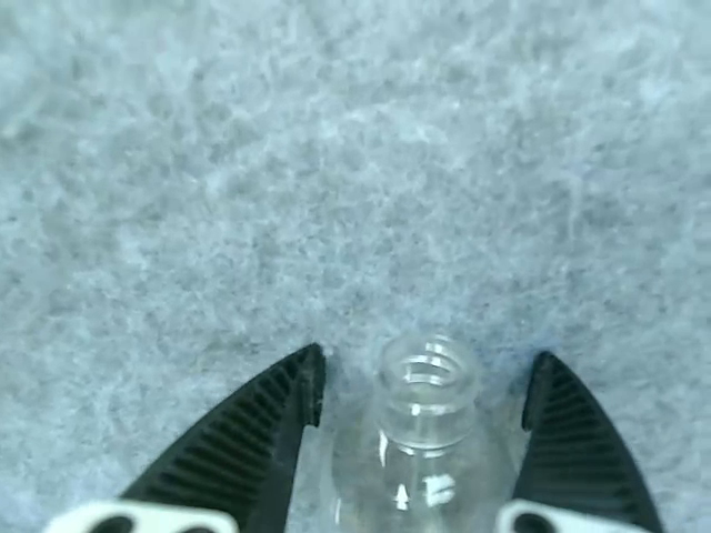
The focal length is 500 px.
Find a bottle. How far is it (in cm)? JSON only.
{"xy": [428, 424], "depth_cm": 11.6}
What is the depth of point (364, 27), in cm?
8.4
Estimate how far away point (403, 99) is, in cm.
8.9
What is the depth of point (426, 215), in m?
0.10
